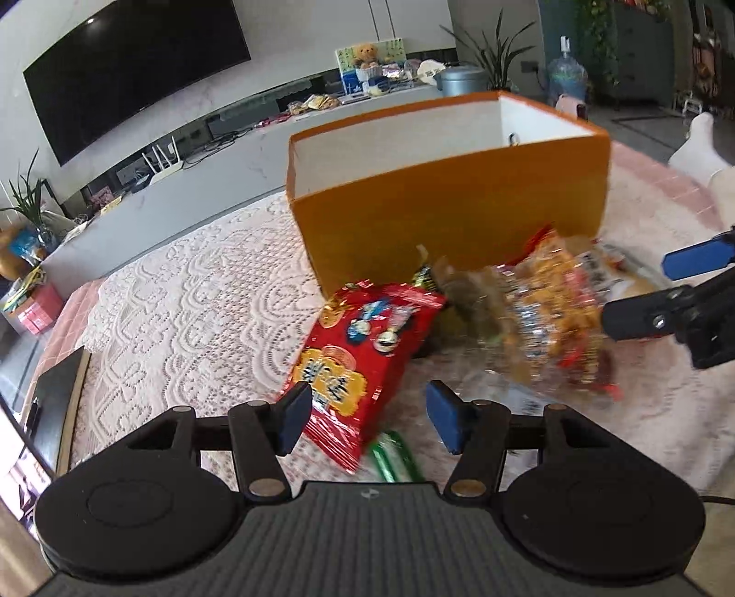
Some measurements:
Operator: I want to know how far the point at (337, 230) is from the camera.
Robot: 24.4 centimetres
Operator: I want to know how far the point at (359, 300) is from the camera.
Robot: 23.6 centimetres
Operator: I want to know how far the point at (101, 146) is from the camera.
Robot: 127.3 centimetres
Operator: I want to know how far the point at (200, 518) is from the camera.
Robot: 4.9 centimetres
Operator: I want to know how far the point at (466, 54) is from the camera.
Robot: 159.3 centimetres
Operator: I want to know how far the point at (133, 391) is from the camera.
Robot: 28.9 centimetres
